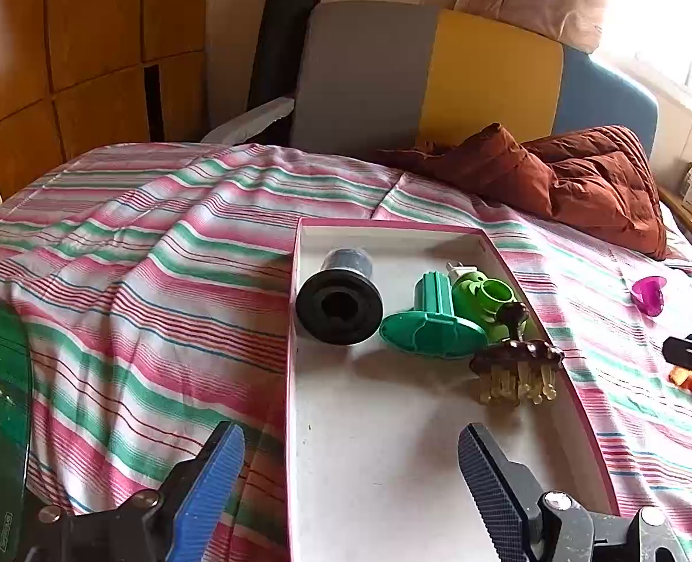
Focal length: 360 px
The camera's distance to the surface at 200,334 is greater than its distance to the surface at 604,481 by 10.7 centimeters.
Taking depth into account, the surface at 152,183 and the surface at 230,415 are 37.8 centimeters apart.
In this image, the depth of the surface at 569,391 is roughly 20.4 centimeters.
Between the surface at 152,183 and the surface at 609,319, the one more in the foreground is the surface at 609,319.
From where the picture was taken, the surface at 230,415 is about 20.2 centimeters away.
